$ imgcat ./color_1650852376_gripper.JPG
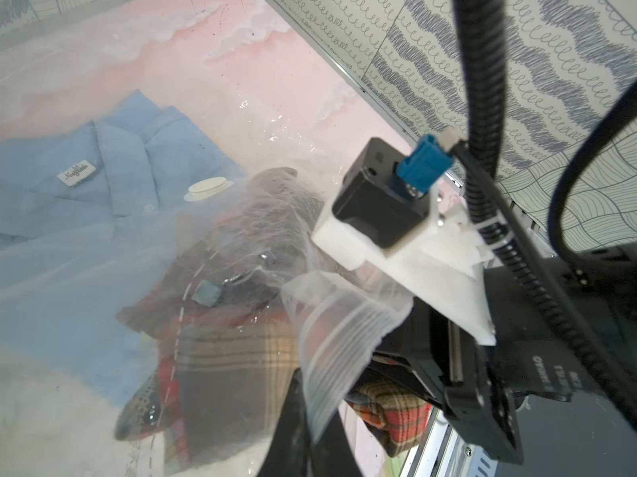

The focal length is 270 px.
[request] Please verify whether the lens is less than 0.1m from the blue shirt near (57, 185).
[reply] no
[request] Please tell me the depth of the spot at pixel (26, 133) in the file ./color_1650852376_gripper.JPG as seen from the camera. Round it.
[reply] Roughly 0.30m.
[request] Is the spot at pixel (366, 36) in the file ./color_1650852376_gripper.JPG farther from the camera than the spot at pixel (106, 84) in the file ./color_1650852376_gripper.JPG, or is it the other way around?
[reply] I'd go with the spot at pixel (366, 36) in the file ./color_1650852376_gripper.JPG.
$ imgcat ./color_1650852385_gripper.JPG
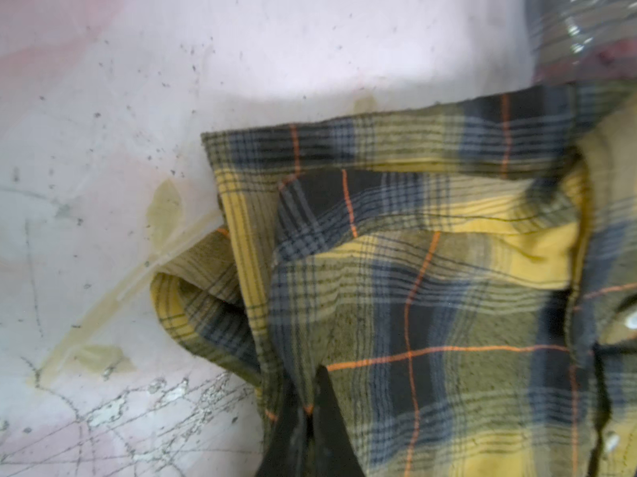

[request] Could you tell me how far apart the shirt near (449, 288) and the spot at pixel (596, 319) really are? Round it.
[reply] Estimated: 0.08m.
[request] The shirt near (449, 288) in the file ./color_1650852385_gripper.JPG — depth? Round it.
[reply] Estimated at 0.12m.
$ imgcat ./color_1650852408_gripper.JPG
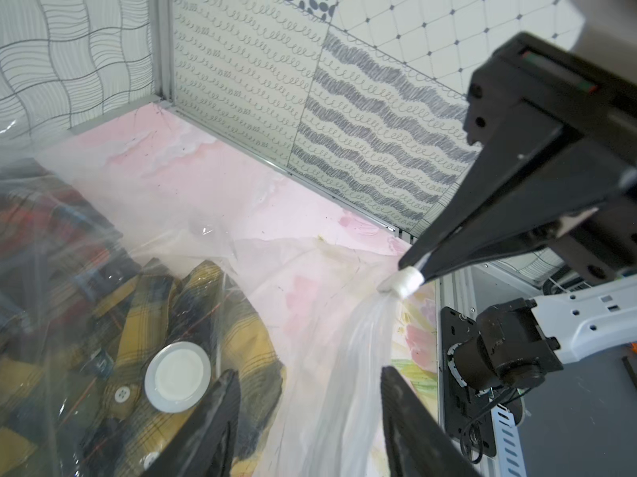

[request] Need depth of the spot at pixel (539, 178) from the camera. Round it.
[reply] Around 0.10m.
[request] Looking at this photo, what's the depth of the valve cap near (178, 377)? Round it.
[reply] Its depth is about 0.22m.
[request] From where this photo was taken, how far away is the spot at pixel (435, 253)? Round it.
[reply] 0.12m, roughly.
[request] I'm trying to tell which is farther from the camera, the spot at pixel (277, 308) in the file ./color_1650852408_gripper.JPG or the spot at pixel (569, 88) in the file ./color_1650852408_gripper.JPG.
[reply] the spot at pixel (277, 308) in the file ./color_1650852408_gripper.JPG
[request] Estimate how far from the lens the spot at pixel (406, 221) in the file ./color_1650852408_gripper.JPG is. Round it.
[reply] Estimated at 0.67m.
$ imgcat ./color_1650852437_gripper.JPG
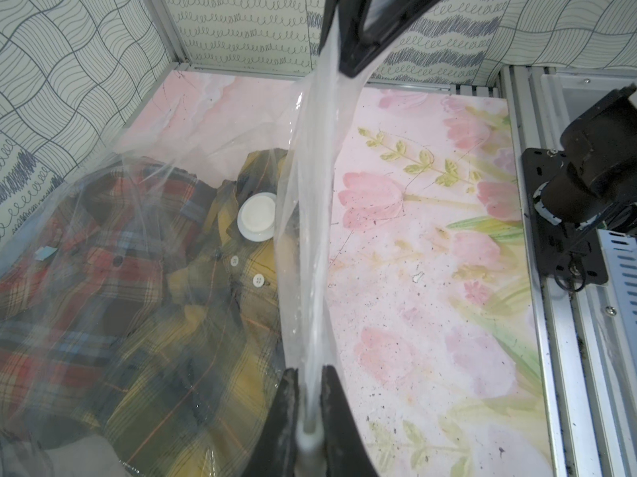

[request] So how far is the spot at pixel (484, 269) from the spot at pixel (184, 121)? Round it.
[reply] 0.56m or so.
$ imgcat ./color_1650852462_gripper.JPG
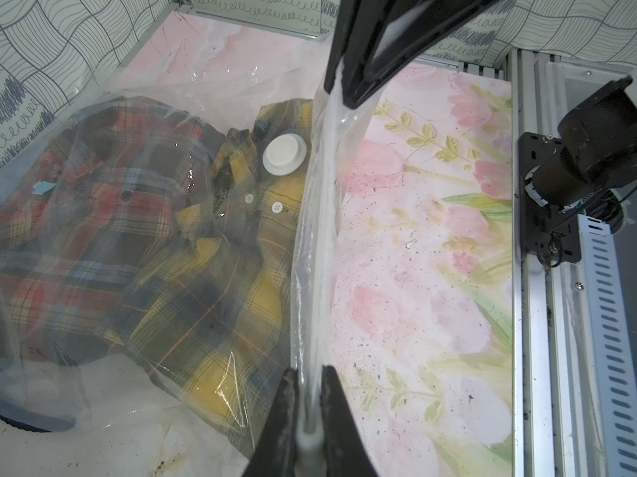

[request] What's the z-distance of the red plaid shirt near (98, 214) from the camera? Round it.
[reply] The red plaid shirt near (98, 214) sits about 0.31m away.
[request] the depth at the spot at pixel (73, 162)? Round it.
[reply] It's 0.34m away.
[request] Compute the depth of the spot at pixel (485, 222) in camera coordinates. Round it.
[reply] Approximately 0.39m.
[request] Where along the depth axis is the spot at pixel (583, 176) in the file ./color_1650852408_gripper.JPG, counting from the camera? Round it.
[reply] Somewhere near 0.09m.
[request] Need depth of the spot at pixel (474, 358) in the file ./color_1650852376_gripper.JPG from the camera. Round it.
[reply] Around 0.12m.
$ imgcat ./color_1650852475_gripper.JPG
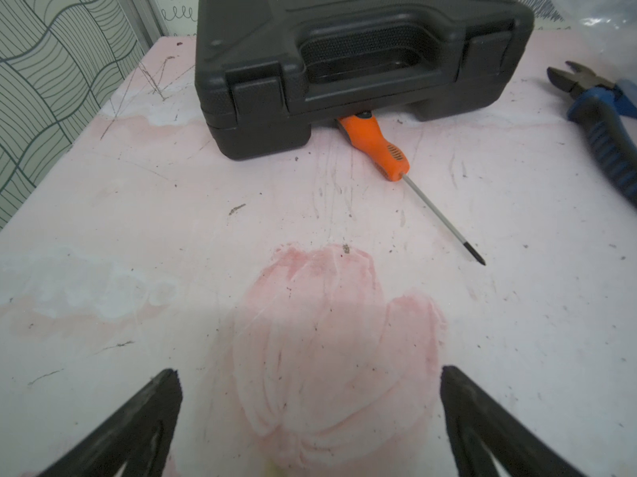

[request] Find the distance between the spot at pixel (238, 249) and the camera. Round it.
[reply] I'd say 0.18m.
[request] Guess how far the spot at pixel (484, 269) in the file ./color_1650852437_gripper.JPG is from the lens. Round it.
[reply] I'd say 0.35m.
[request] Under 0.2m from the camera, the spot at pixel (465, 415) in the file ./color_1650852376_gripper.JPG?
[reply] yes
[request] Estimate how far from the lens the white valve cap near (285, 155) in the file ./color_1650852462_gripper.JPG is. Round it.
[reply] Roughly 0.30m.
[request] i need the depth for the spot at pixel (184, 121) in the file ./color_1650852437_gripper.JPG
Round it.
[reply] 0.51m.
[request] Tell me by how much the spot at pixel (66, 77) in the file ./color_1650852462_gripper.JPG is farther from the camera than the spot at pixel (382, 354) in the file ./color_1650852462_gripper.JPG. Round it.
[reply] by 0.11m
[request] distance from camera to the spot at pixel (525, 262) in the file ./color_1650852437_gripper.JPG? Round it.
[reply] 0.36m from the camera.
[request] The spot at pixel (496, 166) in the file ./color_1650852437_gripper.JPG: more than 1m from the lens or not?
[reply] no
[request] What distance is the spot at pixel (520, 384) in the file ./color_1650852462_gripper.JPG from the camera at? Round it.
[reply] It's 0.31m away.
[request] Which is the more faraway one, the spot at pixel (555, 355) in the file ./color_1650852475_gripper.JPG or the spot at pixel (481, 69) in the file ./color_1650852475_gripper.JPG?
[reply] It's the spot at pixel (481, 69) in the file ./color_1650852475_gripper.JPG.
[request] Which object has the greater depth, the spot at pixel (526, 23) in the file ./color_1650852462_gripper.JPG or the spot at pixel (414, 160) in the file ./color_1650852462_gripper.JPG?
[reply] It would be the spot at pixel (526, 23) in the file ./color_1650852462_gripper.JPG.
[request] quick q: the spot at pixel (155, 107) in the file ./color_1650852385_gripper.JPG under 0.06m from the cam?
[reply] no
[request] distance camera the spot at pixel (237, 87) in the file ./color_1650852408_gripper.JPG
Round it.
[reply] The camera is 0.59m from the spot at pixel (237, 87) in the file ./color_1650852408_gripper.JPG.
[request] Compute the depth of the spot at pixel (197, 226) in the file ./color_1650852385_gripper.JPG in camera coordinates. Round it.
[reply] It's about 0.11m away.
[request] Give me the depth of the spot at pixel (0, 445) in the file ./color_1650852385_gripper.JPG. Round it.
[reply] Roughly 0.10m.
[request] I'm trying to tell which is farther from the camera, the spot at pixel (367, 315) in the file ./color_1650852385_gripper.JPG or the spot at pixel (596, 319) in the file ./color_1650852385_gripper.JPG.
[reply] The spot at pixel (596, 319) in the file ./color_1650852385_gripper.JPG is the farther one.
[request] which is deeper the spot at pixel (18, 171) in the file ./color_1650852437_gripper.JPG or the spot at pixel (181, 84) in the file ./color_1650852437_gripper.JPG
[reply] The spot at pixel (181, 84) in the file ./color_1650852437_gripper.JPG.
